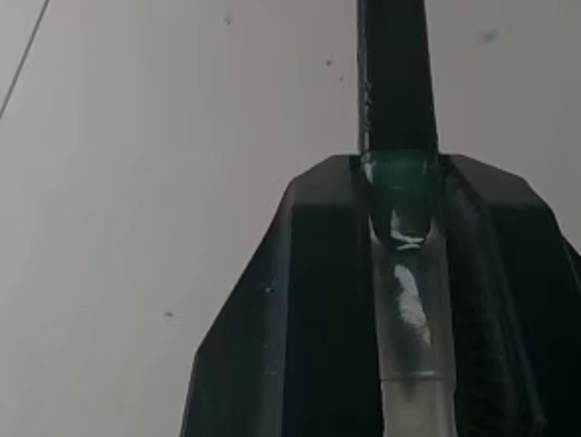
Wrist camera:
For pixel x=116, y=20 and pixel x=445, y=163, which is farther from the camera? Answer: pixel x=116, y=20
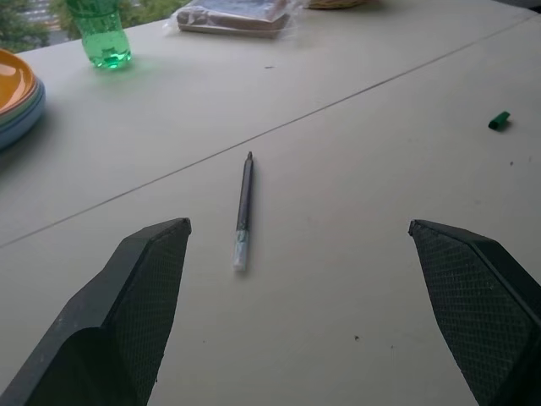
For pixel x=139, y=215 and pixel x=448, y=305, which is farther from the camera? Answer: pixel x=139, y=215
